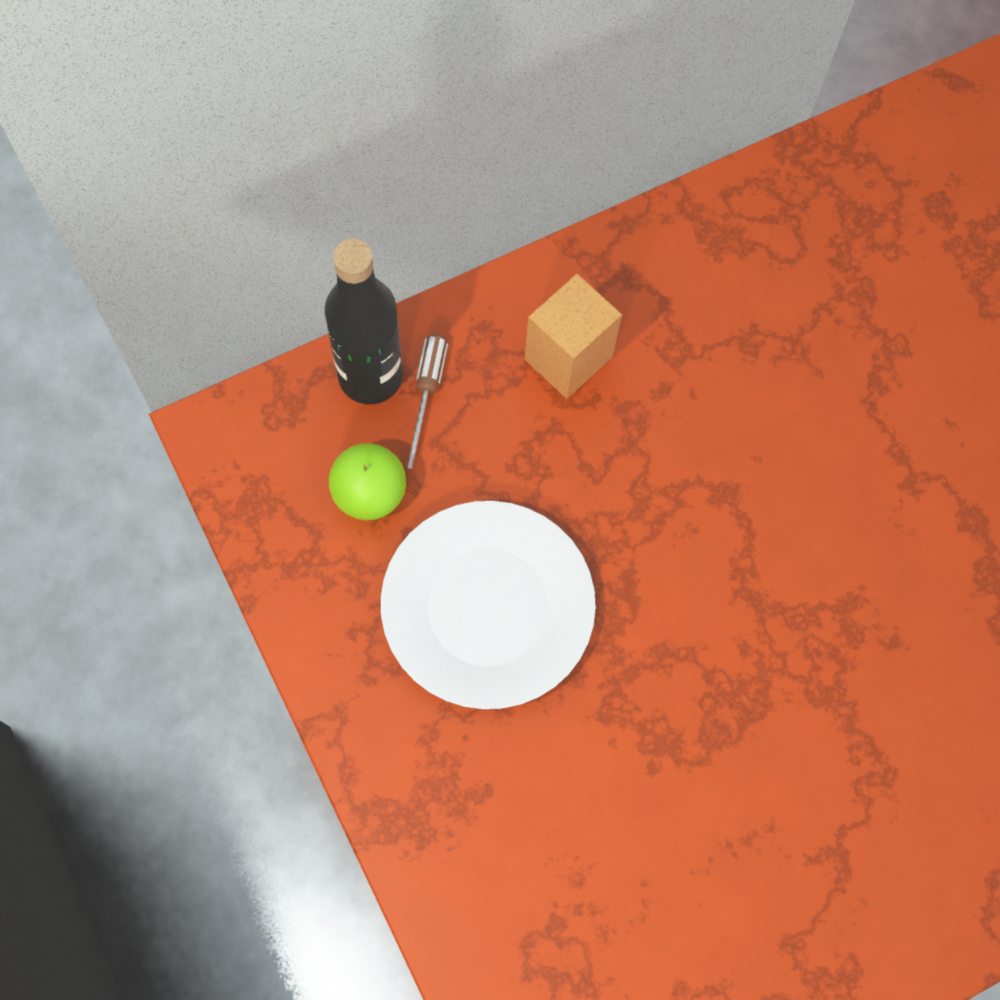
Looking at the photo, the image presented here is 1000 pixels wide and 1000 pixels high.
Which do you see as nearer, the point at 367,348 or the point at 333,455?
the point at 367,348

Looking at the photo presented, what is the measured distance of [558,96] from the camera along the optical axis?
1.941 m

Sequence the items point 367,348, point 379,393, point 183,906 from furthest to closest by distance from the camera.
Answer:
point 183,906
point 379,393
point 367,348

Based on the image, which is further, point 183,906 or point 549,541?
point 183,906

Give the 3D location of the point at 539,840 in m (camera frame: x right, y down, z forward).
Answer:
(0.033, 0.284, 1.267)

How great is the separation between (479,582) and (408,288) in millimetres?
982

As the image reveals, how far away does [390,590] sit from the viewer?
1.315m

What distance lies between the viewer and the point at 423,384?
4.511ft

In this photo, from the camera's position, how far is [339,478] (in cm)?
130.7

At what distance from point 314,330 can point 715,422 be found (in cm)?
95.5

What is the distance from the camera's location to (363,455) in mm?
1308

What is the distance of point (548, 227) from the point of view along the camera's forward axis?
227.2 centimetres

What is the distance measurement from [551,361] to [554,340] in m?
0.044

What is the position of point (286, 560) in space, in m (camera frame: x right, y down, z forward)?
(-0.188, 0.053, 1.339)

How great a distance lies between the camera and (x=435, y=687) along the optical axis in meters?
1.289

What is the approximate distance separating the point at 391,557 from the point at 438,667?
110 mm

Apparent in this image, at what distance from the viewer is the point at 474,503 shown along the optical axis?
134.1cm
